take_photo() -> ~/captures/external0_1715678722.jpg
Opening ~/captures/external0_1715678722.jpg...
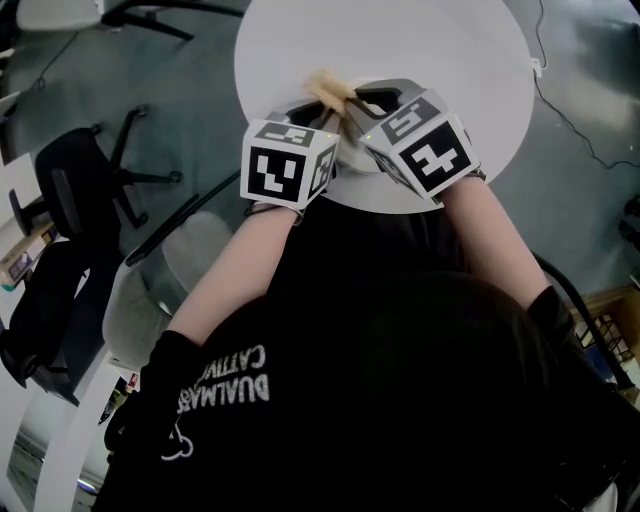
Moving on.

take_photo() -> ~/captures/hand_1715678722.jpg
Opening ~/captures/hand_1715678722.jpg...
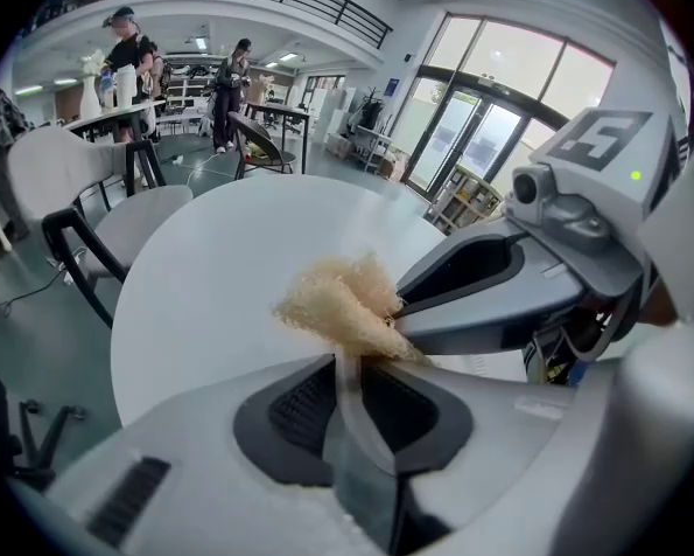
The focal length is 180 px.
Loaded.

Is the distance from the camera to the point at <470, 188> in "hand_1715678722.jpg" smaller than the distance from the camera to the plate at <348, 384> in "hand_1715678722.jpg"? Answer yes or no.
no
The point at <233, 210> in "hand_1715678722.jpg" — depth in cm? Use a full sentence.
The distance from the camera to the point at <233, 210> in "hand_1715678722.jpg" comes out to 16.0cm.
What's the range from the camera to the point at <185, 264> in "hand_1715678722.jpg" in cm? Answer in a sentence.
The camera sees the point at <185, 264> in "hand_1715678722.jpg" at a depth of 10.6cm.
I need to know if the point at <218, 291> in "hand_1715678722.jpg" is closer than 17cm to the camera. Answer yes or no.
yes
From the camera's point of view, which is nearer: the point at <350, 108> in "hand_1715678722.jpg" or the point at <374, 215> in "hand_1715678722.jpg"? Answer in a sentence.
Between the point at <350, 108> in "hand_1715678722.jpg" and the point at <374, 215> in "hand_1715678722.jpg", the one closer to the camera is the point at <374, 215> in "hand_1715678722.jpg".
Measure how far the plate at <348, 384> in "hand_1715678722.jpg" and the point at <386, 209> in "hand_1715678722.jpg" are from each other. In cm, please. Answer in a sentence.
The distance from the plate at <348, 384> in "hand_1715678722.jpg" to the point at <386, 209> in "hand_1715678722.jpg" is 30.4cm.
